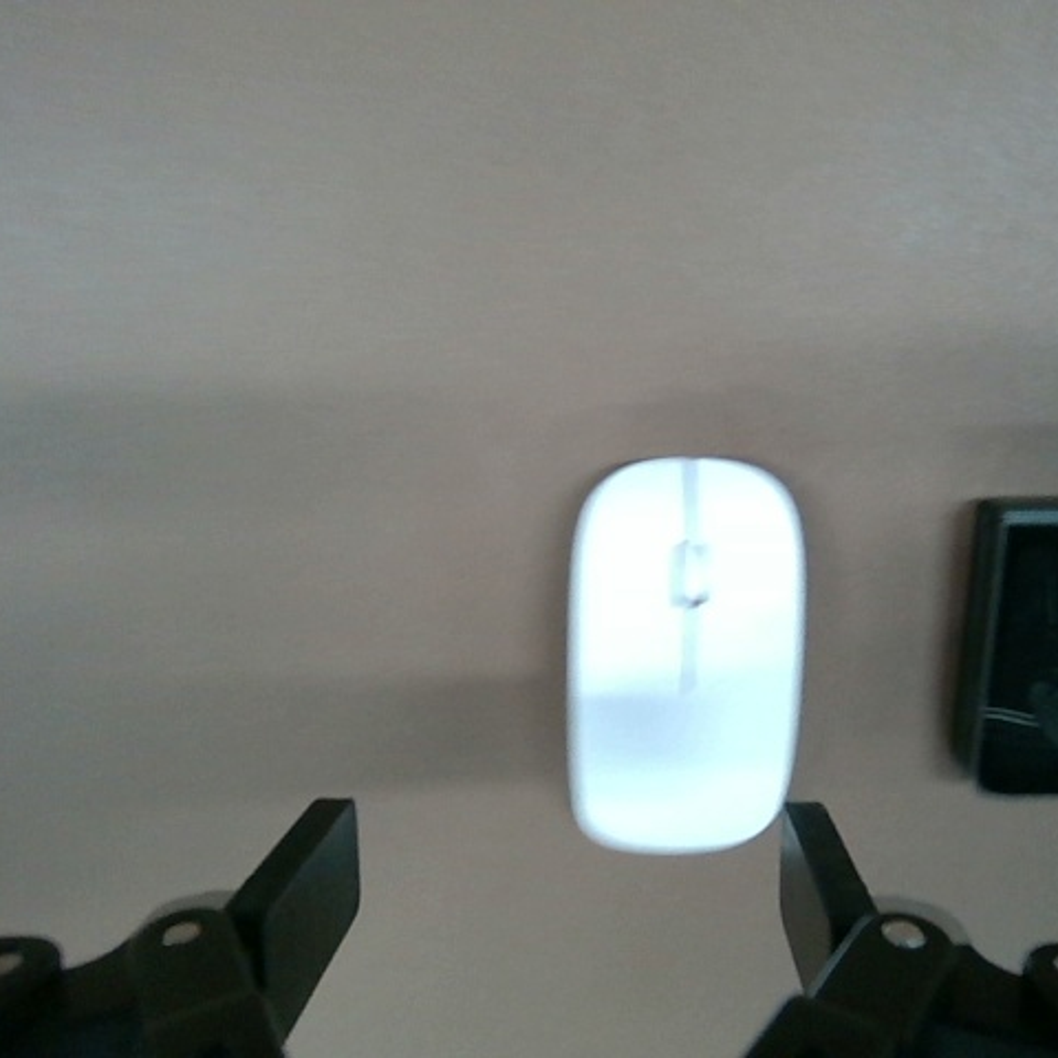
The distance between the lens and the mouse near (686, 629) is 8 in.
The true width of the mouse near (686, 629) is 2 in.
